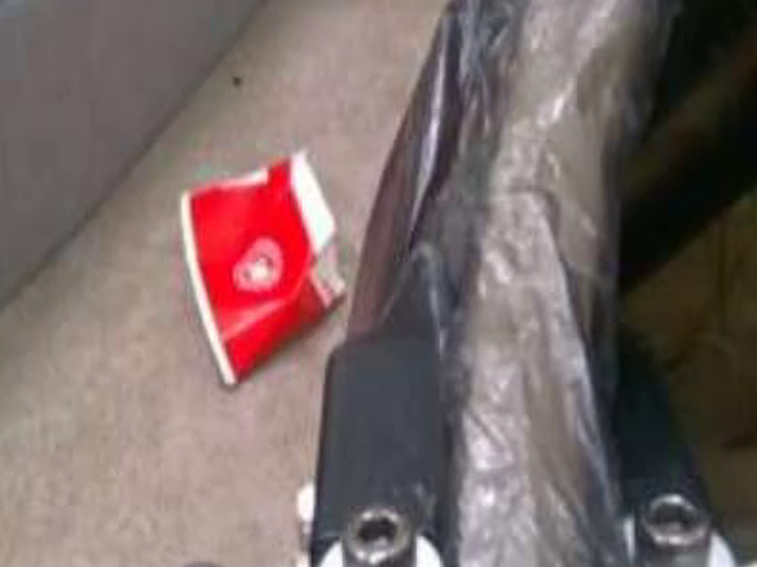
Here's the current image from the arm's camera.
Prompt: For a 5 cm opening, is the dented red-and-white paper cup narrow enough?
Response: No

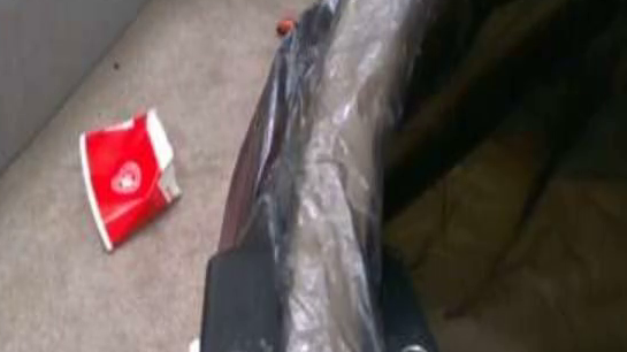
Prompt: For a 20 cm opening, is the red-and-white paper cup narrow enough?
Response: Yes

